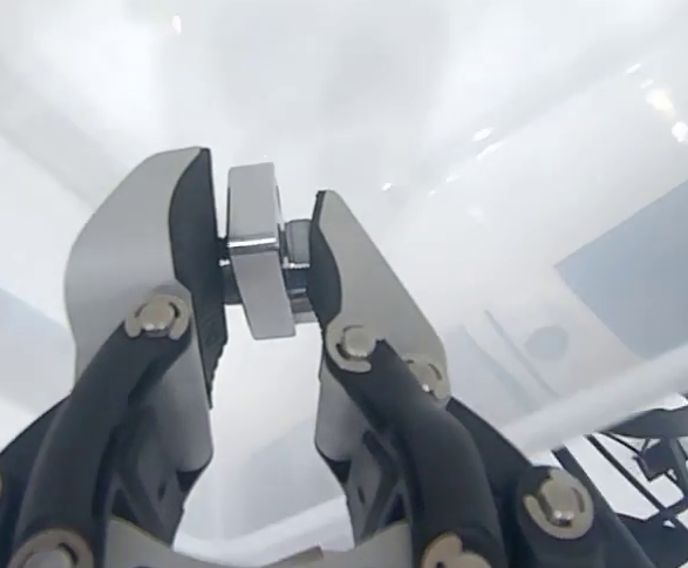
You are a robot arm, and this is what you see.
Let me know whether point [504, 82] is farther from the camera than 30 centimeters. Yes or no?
no
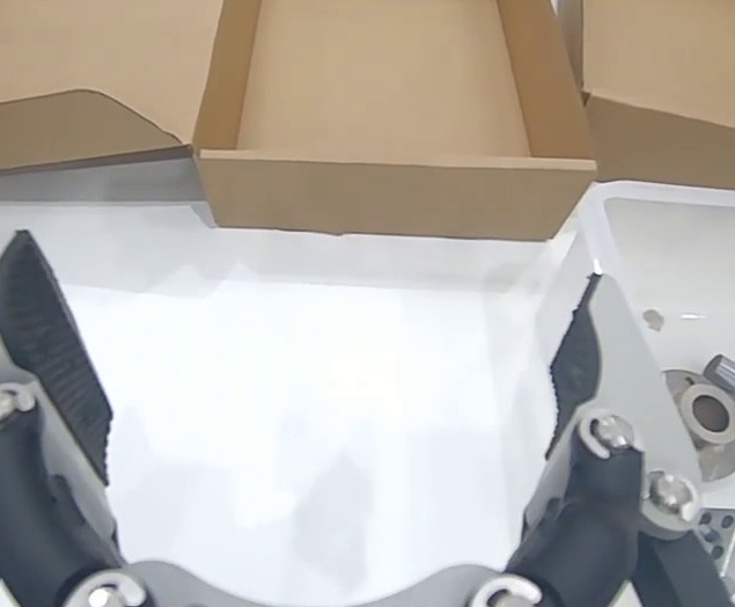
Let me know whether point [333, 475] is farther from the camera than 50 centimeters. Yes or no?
no
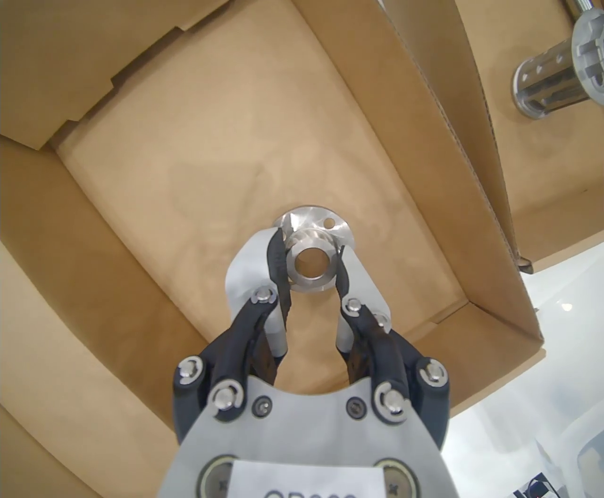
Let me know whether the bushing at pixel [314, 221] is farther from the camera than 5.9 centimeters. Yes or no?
yes
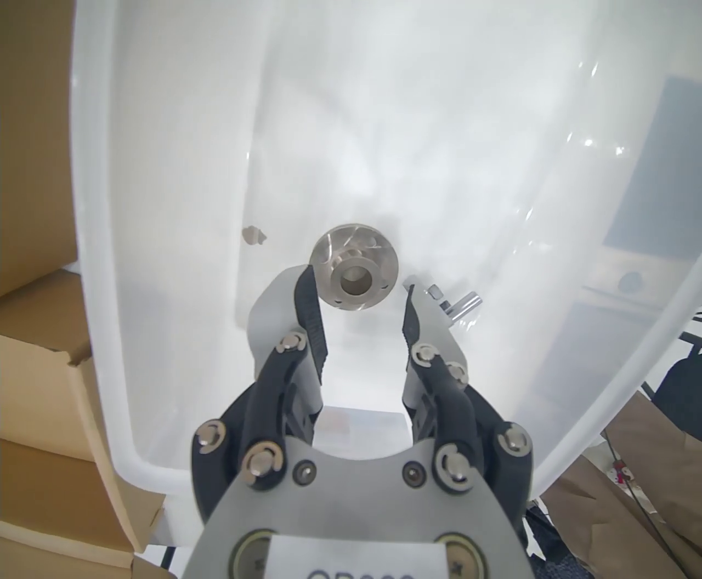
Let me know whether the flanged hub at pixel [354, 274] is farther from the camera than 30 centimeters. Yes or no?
no
